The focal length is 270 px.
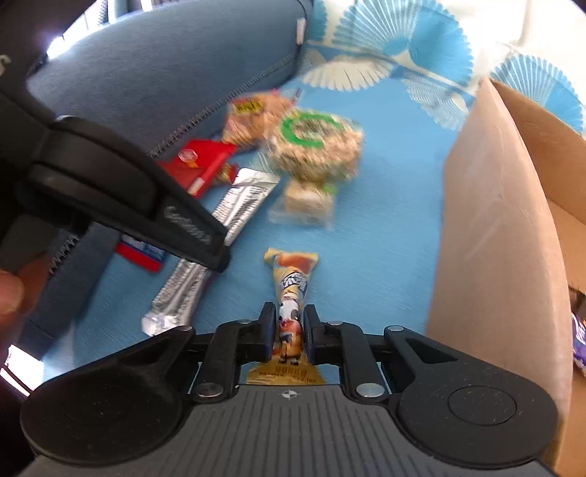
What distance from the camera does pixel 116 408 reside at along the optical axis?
0.04 m

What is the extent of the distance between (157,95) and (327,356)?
25.0 cm

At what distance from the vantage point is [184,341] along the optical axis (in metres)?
0.08

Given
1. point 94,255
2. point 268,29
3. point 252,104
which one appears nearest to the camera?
point 94,255

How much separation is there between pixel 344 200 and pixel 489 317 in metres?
0.17

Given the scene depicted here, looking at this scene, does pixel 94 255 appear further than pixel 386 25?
No

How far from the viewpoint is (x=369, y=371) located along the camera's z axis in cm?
6.4

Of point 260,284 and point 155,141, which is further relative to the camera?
point 155,141

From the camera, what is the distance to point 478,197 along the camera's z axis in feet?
0.53

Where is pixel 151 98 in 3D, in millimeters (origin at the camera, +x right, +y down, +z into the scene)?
(-125, -133, 199)

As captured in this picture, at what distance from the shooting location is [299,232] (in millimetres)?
230

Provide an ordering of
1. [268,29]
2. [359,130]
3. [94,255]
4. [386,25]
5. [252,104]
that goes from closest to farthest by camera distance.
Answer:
[94,255]
[359,130]
[252,104]
[268,29]
[386,25]

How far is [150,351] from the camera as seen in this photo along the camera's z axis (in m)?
0.07

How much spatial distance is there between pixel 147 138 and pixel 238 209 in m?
0.12

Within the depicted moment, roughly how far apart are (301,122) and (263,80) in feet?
0.65

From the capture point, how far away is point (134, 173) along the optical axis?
5.7 centimetres

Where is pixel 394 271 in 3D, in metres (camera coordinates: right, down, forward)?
(0.085, 0.021, 0.211)

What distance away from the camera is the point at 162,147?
0.794 feet

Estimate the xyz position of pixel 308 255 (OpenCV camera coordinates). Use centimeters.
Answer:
(1.3, 0.7, 19.9)

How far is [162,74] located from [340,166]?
185mm

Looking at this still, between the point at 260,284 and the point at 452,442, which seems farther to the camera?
the point at 260,284

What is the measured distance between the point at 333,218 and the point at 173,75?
8.15 inches

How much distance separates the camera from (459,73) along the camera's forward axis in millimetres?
353
